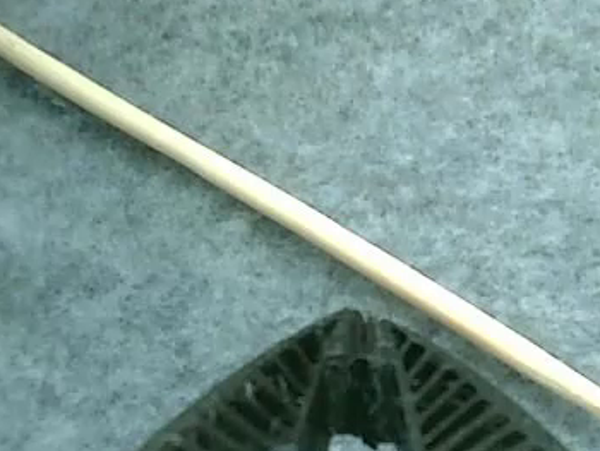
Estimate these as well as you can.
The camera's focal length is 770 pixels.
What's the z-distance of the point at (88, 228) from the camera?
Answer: 16.5cm
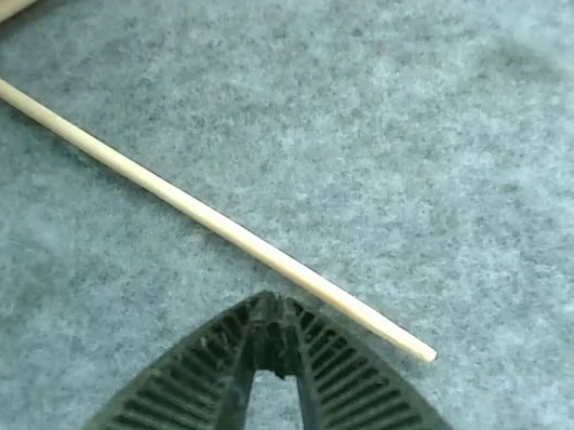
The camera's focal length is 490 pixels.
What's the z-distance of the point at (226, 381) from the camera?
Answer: 9.2cm
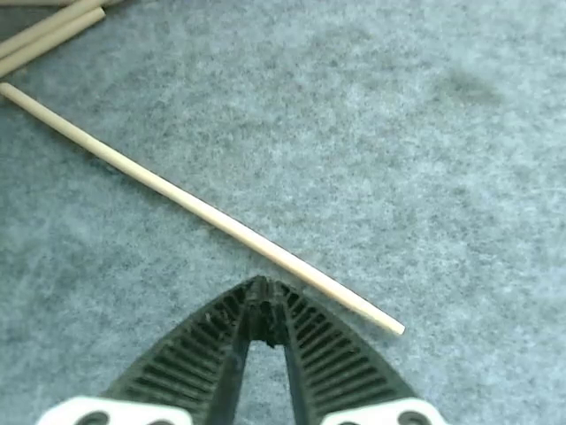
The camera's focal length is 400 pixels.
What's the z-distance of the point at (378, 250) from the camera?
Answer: 15.1cm
